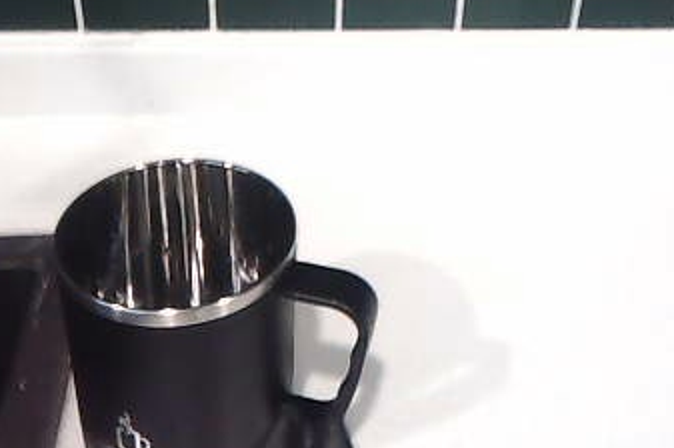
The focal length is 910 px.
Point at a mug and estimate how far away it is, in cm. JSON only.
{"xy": [183, 277], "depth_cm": 37.1}
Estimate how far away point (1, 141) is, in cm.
54.1
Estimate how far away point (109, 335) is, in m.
0.295
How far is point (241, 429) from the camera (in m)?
0.337
